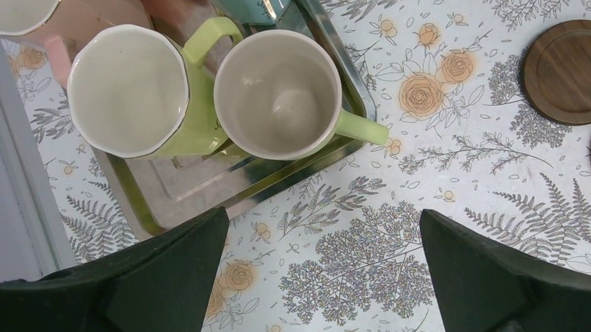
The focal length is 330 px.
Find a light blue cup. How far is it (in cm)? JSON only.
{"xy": [254, 6], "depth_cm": 25.8}
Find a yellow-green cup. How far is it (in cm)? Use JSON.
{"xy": [141, 83], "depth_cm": 25.9}
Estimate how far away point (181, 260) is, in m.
0.10
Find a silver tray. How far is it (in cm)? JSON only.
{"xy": [168, 190], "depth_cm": 32.1}
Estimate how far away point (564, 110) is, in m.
0.28
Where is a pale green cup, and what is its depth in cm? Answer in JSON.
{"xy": [281, 114], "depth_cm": 30.2}
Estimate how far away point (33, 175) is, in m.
0.35
